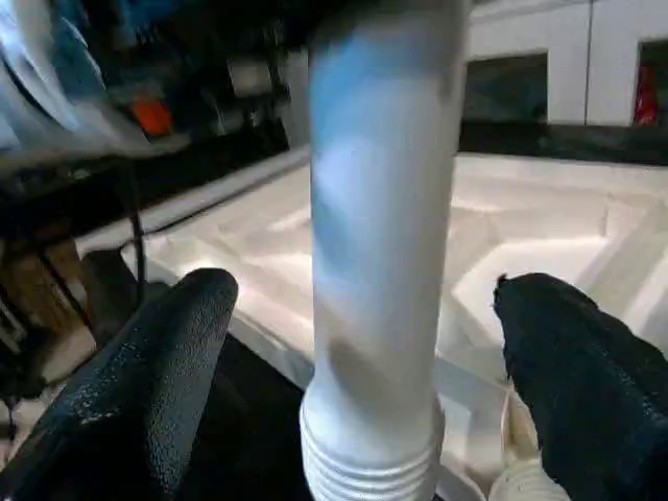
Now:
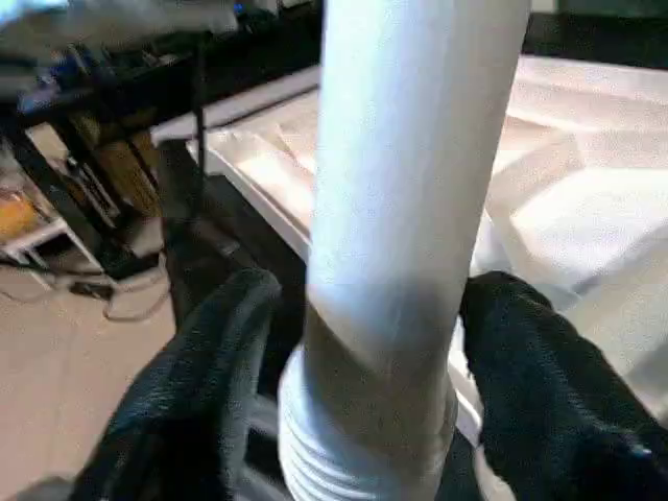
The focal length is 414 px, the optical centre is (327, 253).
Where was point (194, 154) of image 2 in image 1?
[131, 262]
